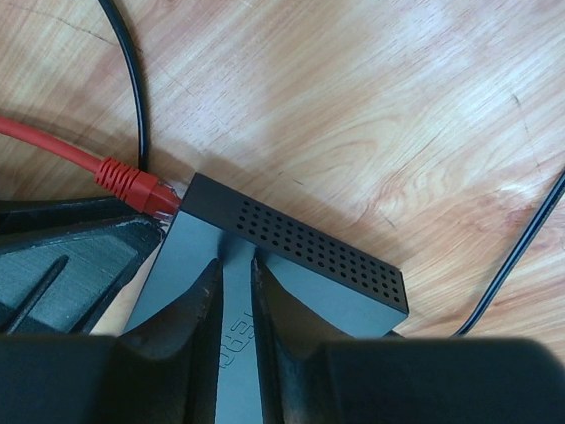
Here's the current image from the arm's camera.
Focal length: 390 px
The distance from the camera to the red plug at (137, 188) is 15 cm.
The side-to-side move that centers the gripper on the red plug at (137, 188) is 4 cm to the left.
